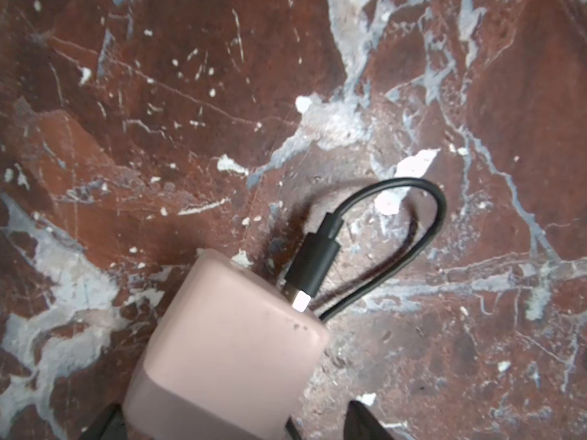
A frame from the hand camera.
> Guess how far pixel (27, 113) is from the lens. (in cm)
8.4
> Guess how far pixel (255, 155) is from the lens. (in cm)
10.6
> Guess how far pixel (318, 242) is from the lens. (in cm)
10.0
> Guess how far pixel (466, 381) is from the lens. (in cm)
13.7
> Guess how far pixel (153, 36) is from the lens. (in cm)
9.3
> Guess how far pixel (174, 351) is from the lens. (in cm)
8.0
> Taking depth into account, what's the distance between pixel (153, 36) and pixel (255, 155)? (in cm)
4.4
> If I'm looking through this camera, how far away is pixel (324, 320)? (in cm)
11.4
